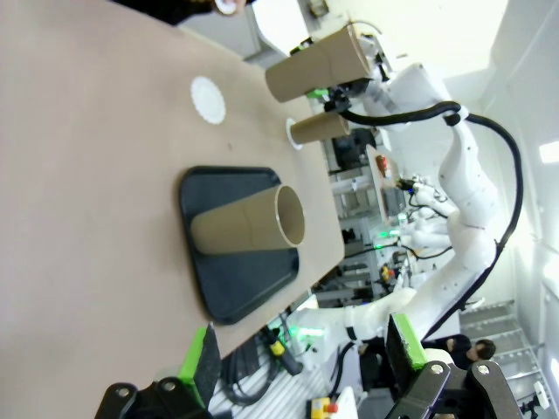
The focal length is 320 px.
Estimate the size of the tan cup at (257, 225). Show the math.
Real size ≈ 16.6 cm
Opposite edges: (196, 246), (302, 211)
Apparent size = √((302 − 196)² + (246 − 211)²) = 112 px
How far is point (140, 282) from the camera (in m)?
0.37
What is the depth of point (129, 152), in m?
0.39
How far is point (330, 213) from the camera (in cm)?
105.4
